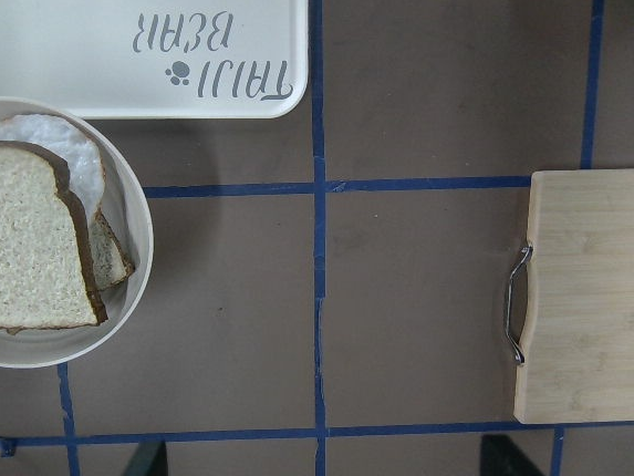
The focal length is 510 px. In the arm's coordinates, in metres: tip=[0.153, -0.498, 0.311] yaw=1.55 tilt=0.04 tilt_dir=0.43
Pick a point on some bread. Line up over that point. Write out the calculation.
Bread: pixel (12, 219)
Going straight down, the gripper lands at: (290, 277)
Error right in the image ≈ -0.188 m
Error up in the image ≈ 0.063 m
Image right, in the arm's axes = (cos(yaw), sin(yaw)) = (cos(1.55), sin(1.55)) = (0.021, 1.000)
Image up, in the arm's axes = (-sin(yaw), cos(yaw)) = (-1.000, 0.021)
Move = error right × image right + error up × image up = -0.188 × (0.021, 1.000) + 0.063 × (-1.000, 0.021) = (-0.067, -0.187) m
Goal = tip + move = (0.153, -0.498) + (-0.067, -0.187) = (0.086, -0.685) m
Distance to move = √((-0.067)² + (-0.187)²) = 0.199 m
Already lined up (within 0.02 m)? 0.199 ≥ 0.02, so no
